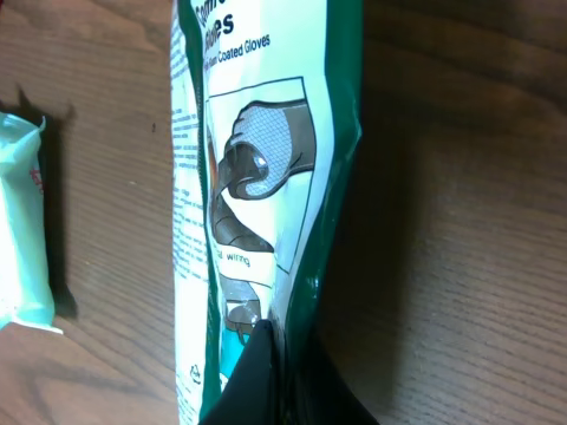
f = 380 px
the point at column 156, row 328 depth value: 20.5 centimeters
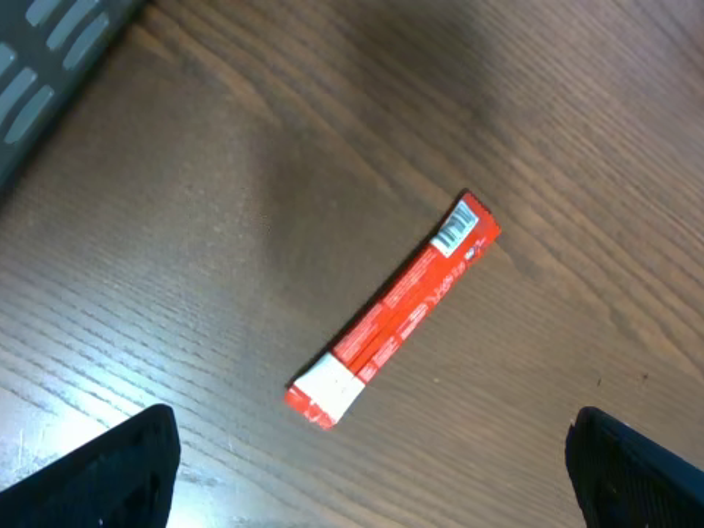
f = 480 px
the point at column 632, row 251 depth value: 31.2 centimeters
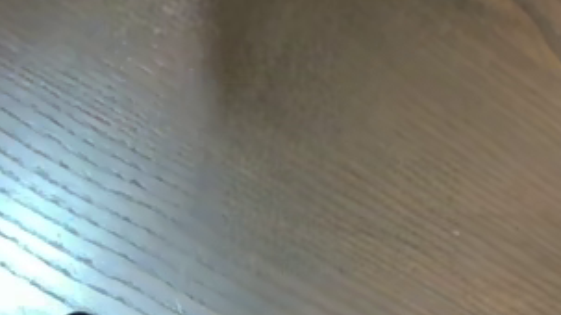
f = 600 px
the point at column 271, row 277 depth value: 25.0 centimeters
